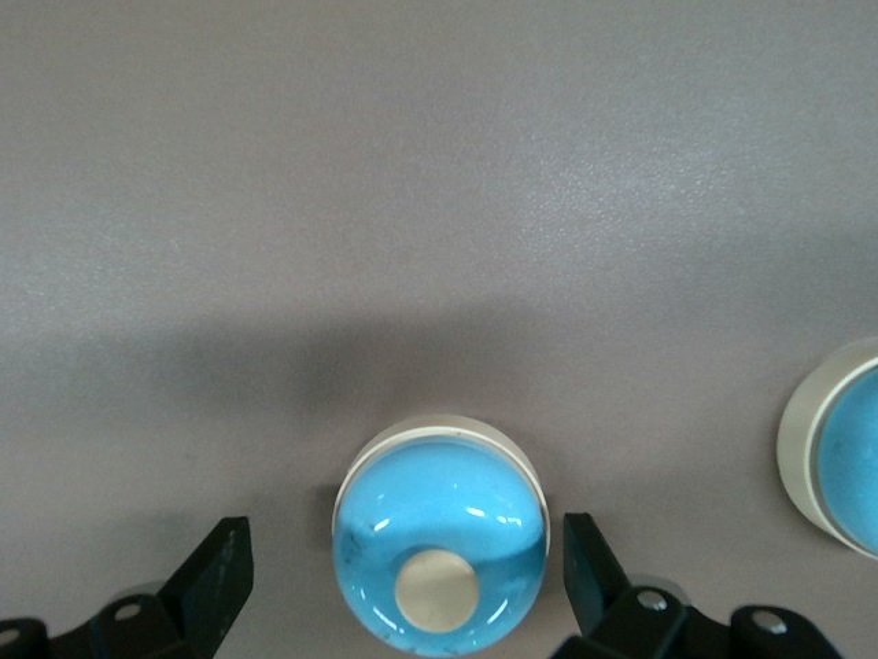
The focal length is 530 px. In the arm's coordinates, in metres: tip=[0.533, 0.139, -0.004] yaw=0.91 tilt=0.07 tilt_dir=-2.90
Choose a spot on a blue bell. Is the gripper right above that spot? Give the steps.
Blue bell: at (439, 540)
Spot straight below the gripper: (407, 525)
Error right in the image ≈ 0.011 m
Error up in the image ≈ 0.011 m (measured parallel to the ground, though from here the point appears below the landing spot)
Image right, in the arm's axes = (cos(yaw), sin(yaw)) = (cos(0.91), sin(0.91)) = (0.614, 0.790)
Image up, in the arm's axes = (-sin(yaw), cos(yaw)) = (-0.790, 0.614)
Move = error right × image right + error up × image up = 0.011 × (0.614, 0.790) + 0.011 × (-0.790, 0.614) = (-0.002, 0.015) m
New position = tip + move = (0.533, 0.139) + (-0.002, 0.015) = (0.531, 0.154) m
Length of the move = √((-0.002)² + 0.015²) = 0.015 m
Lined up (within 0.02 m)? 0.015 < 0.02, so yes
